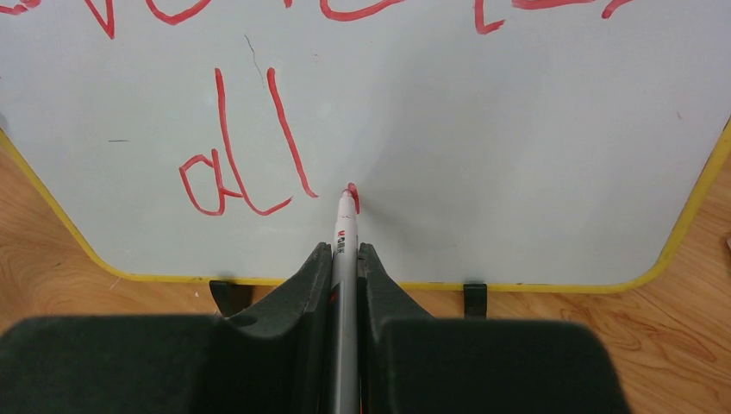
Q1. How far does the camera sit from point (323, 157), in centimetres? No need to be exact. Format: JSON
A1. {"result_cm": 18}

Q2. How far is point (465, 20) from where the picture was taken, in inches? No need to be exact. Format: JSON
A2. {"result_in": 5}

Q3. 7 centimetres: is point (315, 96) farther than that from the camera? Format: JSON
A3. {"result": true}

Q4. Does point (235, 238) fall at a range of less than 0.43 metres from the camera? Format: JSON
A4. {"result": true}

